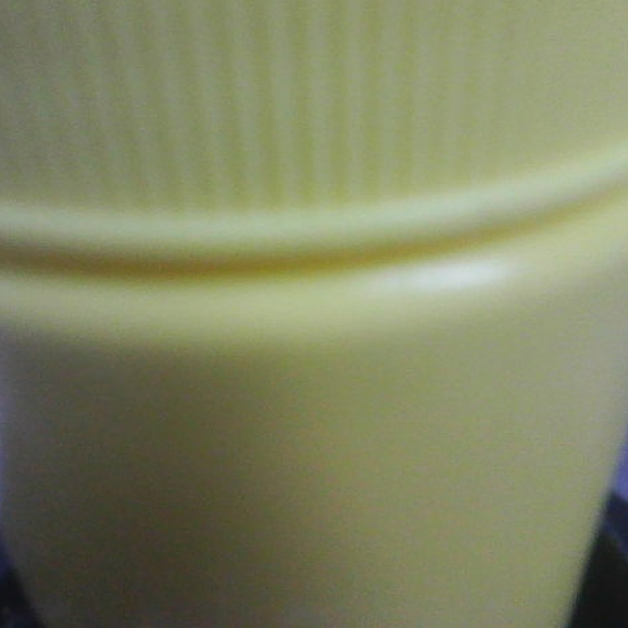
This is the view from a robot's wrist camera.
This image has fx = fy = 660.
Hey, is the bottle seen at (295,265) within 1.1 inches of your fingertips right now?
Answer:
no
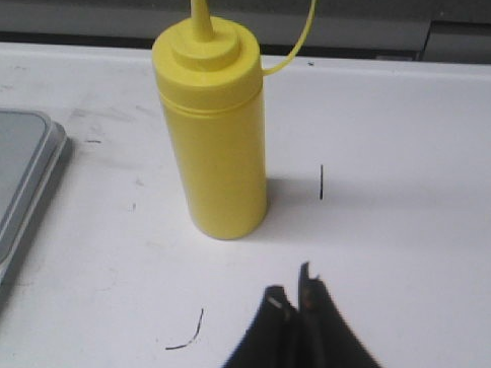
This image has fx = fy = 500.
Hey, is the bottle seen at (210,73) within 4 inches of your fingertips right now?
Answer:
no
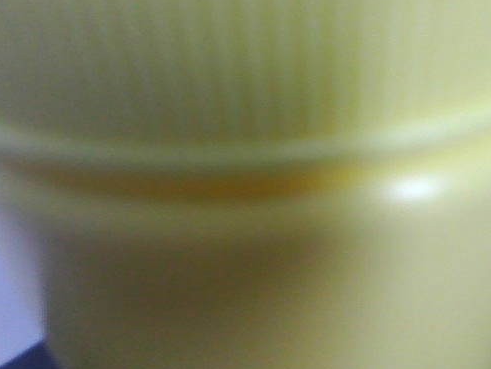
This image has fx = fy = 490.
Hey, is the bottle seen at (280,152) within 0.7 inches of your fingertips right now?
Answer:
no
